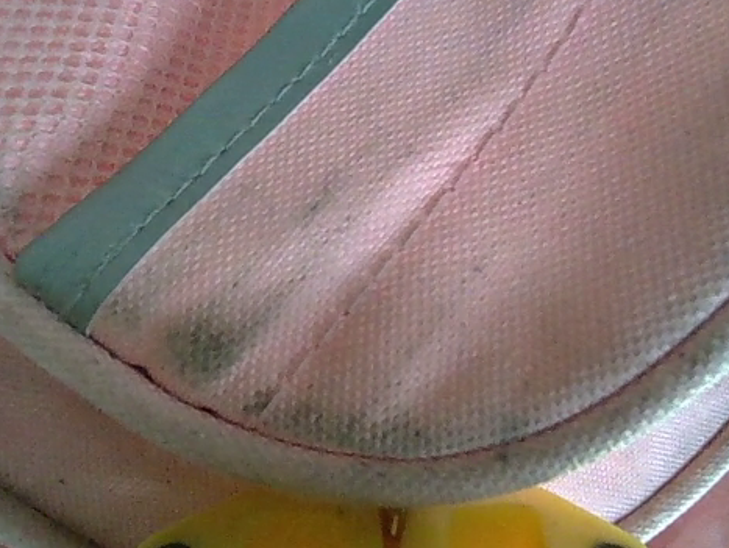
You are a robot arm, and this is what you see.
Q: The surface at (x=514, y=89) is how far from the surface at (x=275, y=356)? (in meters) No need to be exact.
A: About 0.05 meters, straight-line.
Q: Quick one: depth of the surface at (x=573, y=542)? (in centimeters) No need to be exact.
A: The camera is 7 centimeters from the surface at (x=573, y=542).
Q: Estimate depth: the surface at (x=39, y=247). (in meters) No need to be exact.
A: That's 0.07 meters.
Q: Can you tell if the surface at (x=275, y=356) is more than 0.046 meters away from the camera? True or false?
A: true
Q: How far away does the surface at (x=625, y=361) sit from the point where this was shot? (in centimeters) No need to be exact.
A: Looks like 7 centimeters.
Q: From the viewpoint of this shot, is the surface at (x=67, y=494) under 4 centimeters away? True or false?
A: false
